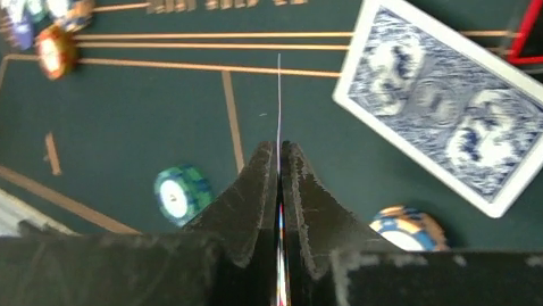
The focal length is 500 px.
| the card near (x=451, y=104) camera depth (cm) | 19.2 |
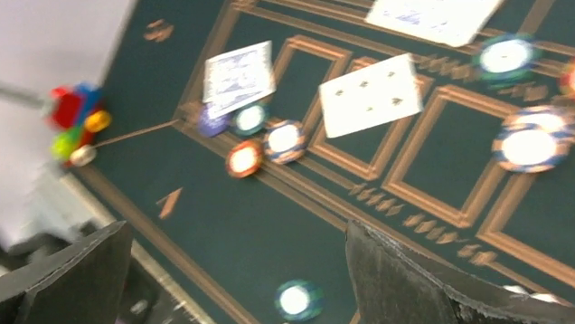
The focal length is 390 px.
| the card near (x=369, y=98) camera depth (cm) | 40.2 |
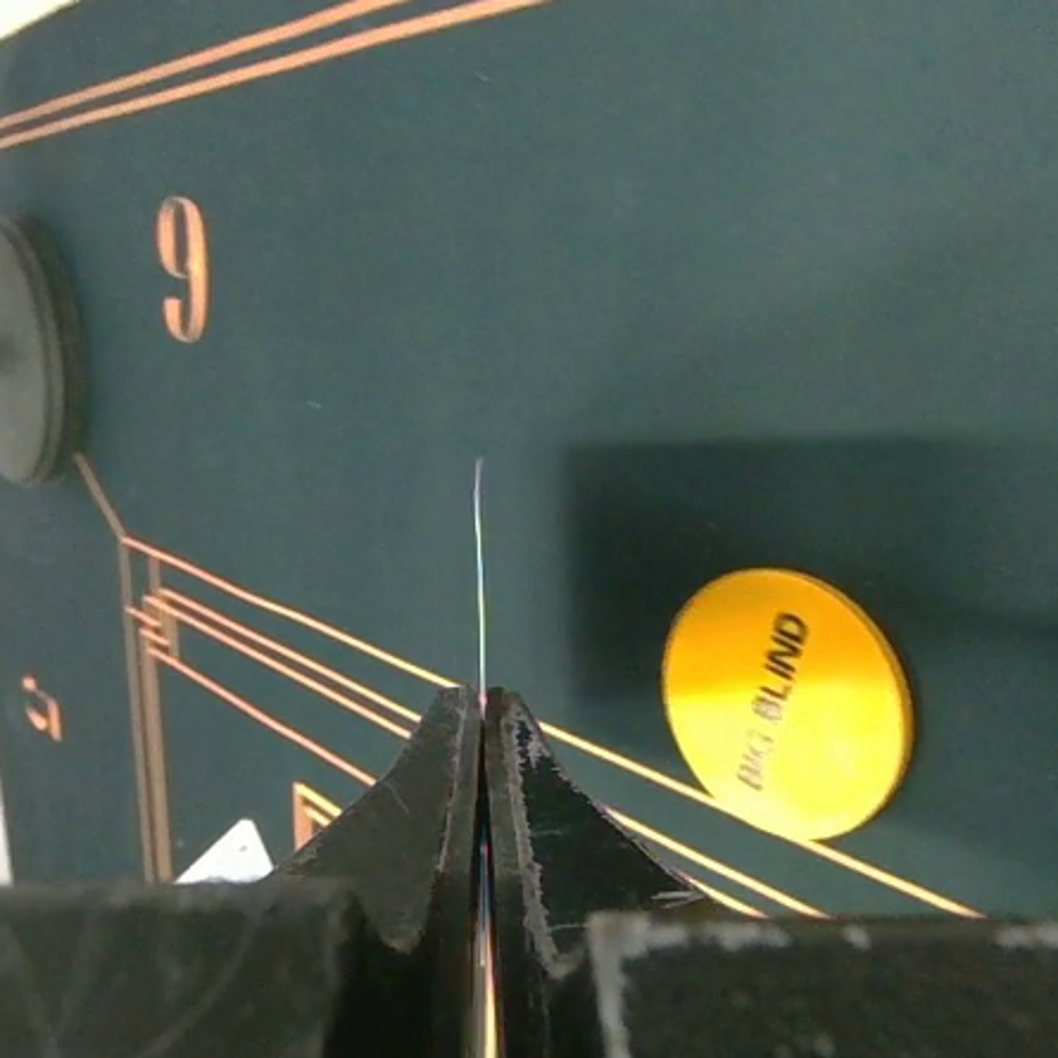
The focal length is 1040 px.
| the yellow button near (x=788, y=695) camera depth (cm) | 18.0 |
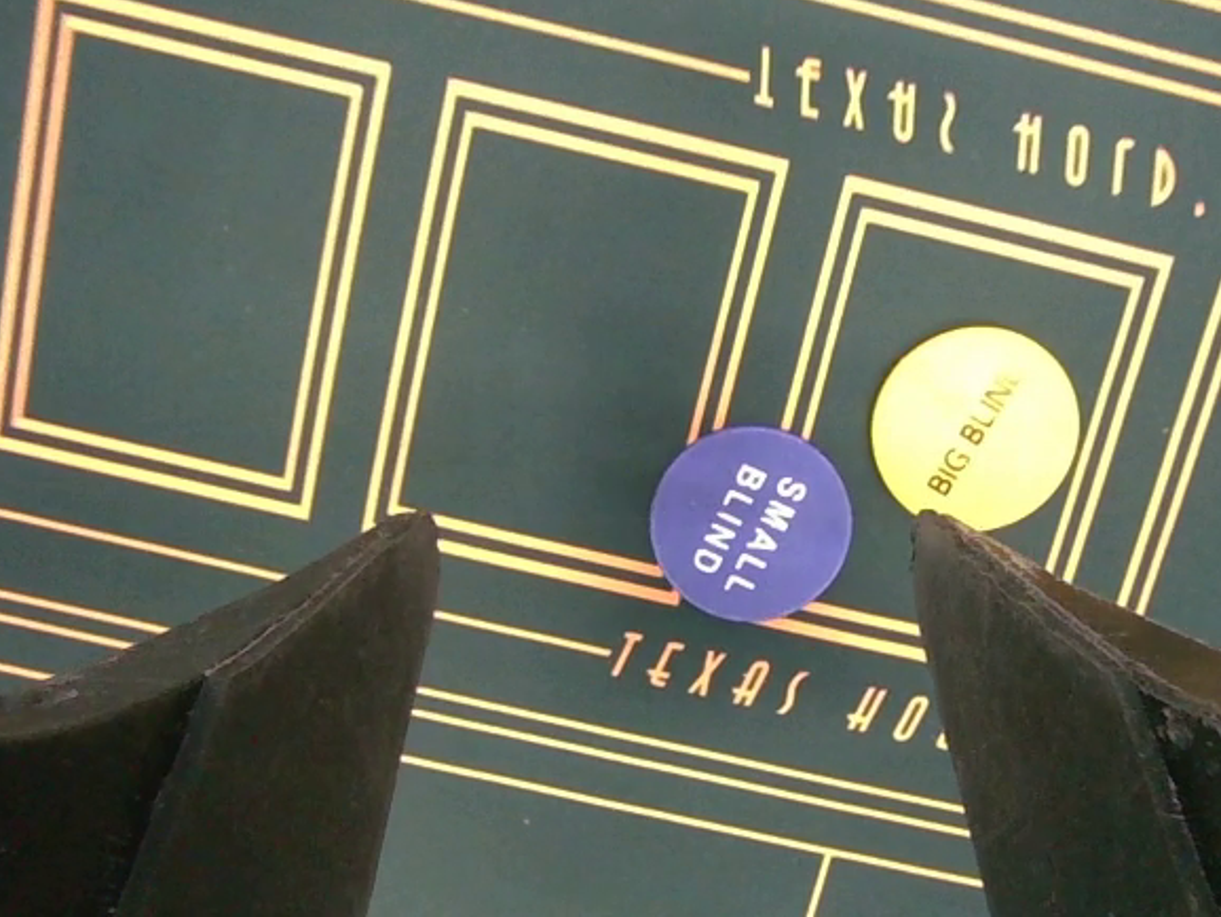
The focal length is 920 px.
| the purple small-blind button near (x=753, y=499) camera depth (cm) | 21.6 |
